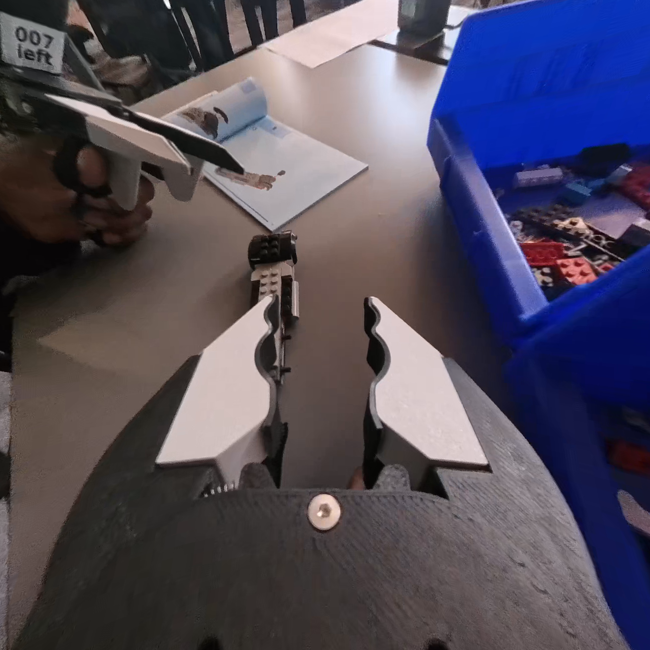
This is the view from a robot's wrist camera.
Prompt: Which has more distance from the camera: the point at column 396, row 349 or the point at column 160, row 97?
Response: The point at column 160, row 97.

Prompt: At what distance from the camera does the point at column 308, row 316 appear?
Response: 20.5 centimetres.

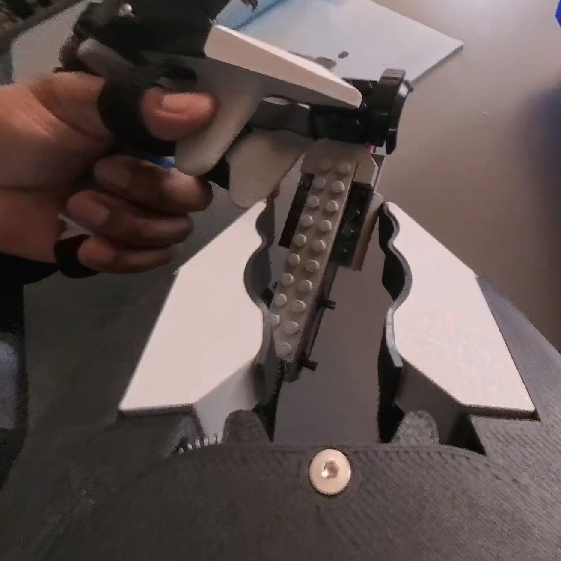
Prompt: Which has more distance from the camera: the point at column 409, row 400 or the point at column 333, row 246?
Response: The point at column 333, row 246.

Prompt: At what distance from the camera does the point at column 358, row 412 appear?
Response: 16.6 centimetres.

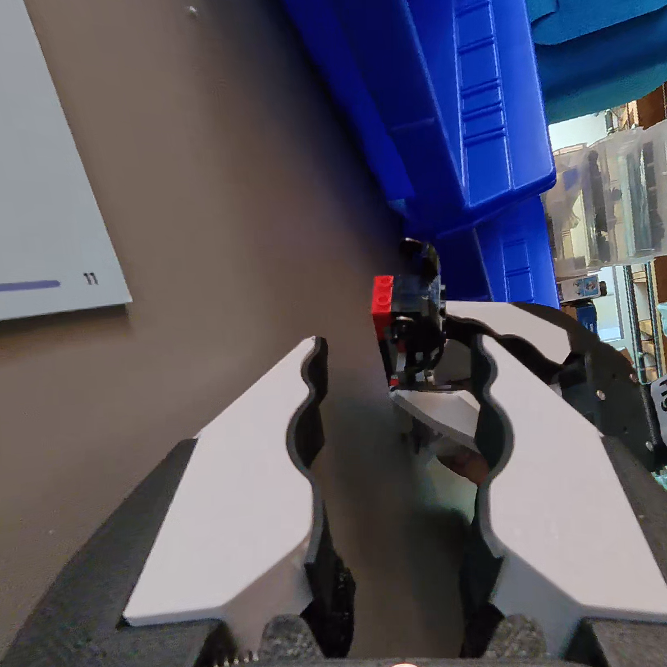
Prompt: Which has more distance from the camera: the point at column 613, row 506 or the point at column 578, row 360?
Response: The point at column 578, row 360.

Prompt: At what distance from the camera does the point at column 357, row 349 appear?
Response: 21.9 centimetres.

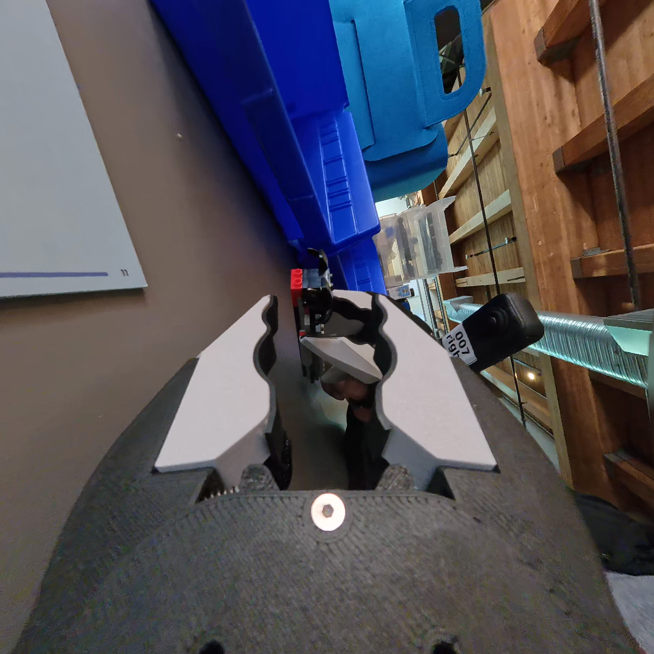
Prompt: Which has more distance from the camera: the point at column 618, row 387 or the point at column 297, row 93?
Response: The point at column 618, row 387.

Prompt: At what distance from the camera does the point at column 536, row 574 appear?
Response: 4.3 centimetres.

